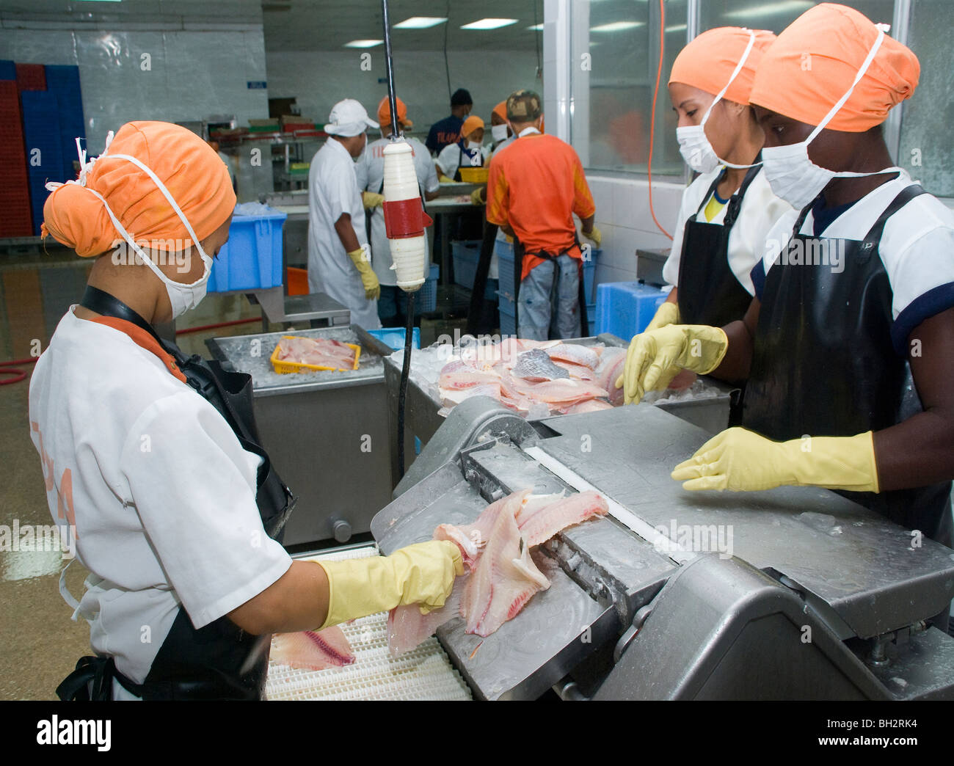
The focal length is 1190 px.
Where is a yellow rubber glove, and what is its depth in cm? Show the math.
Position in the image: (781, 463)
Edges: (676, 467), (874, 461)
Size in pixels = √((874 - 676)² + (467 - 461)²) = 198 px
Actual size ≈ 27.1 cm
Depth = focal length · actual size / size in pixels = 1190 · 27.1 / 198 = 162.9 cm
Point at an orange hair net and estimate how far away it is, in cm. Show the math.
Position in the image: (142, 193)
Edges: (43, 223), (226, 168)
Size in pixels = √((226 - 43)² + (223 - 168)²) = 191 px
Actual size ≈ 24.9 cm
Depth = focal length · actual size / size in pixels = 1190 · 24.9 / 191 = 155.1 cm
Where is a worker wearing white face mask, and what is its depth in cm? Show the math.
Position in the image: (177, 451)
Edges: (110, 146), (234, 695)
Size in pixels = √((234 - 110)² + (695 - 146)²) = 563 px
Actual size ≈ 71.5 cm
Depth = focal length · actual size / size in pixels = 1190 · 71.5 / 563 = 151.1 cm
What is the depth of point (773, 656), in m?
1.30
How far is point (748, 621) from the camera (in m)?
1.27
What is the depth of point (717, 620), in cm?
126.8
